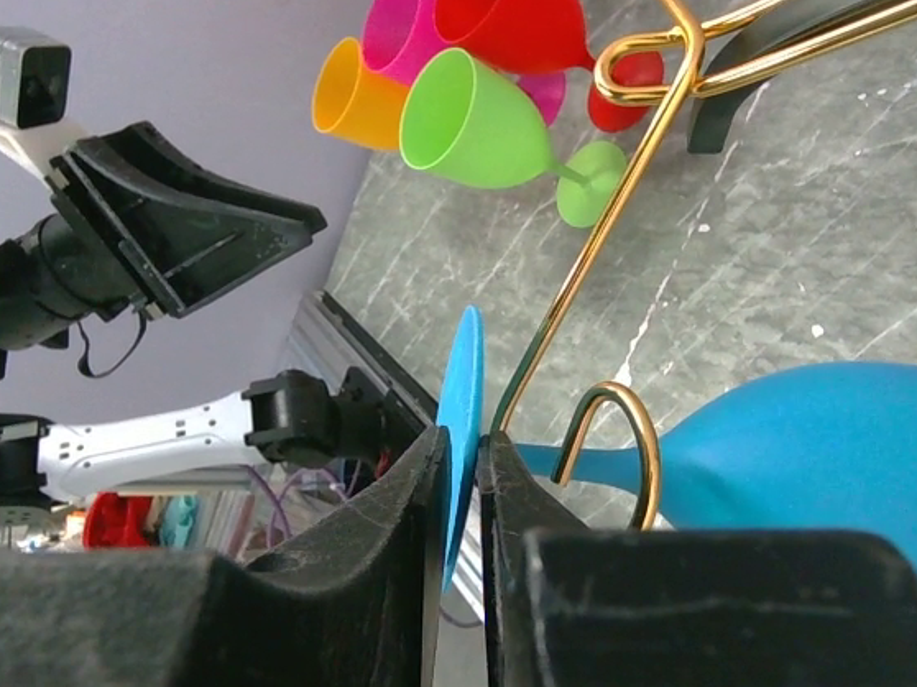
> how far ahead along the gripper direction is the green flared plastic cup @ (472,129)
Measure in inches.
The green flared plastic cup @ (472,129) is 11.6 inches ahead.
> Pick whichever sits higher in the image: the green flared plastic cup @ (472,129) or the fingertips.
The green flared plastic cup @ (472,129) is higher in the image.
